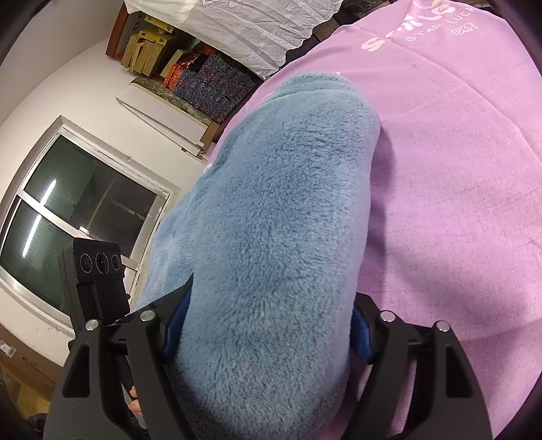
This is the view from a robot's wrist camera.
Prompt: Would you say the spot at (x=351, y=86) sits under 3 inches away from the camera? Return a boolean.
Response: false

Prompt: Would you say the spot at (x=164, y=167) sits under 120 inches away from the camera? Return a boolean.
Response: true

Prompt: Would you say the spot at (x=439, y=302) sits under 1 inch away from the camera? Return a boolean.
Response: false

